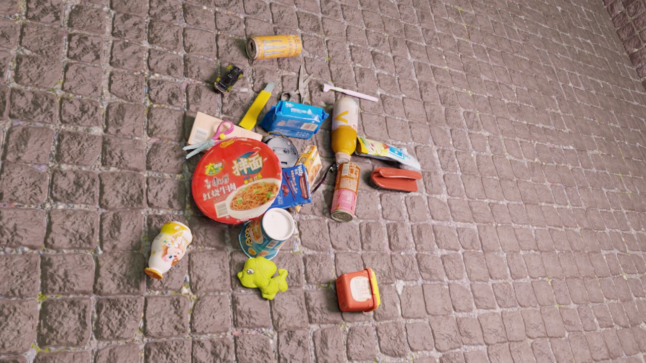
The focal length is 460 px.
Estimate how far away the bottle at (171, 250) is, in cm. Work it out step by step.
Edge pixels: (183, 224), (150, 276)
Actual size across the line of sight ≈ 11.9 cm
Apparent size = √((183 - 150)² + (276 - 224)²) = 62 px
Depth = focal length · actual size / apparent size = 460 · 11.9 / 62 = 88.3 cm
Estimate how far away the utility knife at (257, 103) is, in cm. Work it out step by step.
Edge pixels: (274, 82), (244, 128)
Actual size across the line of sight ≈ 13.6 cm
Apparent size = √((274 - 244)² + (128 - 82)²) = 55 px
Depth = focal length · actual size / apparent size = 460 · 13.6 / 55 = 113.7 cm
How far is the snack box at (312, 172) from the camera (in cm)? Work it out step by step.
Edge pixels: (314, 145), (296, 211)
Actual size across the line of sight ≈ 16.3 cm
Apparent size = √((314 - 296)² + (211 - 145)²) = 68 px
Depth = focal length · actual size / apparent size = 460 · 16.3 / 68 = 110.3 cm
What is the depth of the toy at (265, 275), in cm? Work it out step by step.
Edge pixels: (244, 264), (287, 289)
Actual size across the line of sight ≈ 10.4 cm
Apparent size = √((287 - 244)² + (289 - 264)²) = 50 px
Depth = focal length · actual size / apparent size = 460 · 10.4 / 50 = 95.7 cm
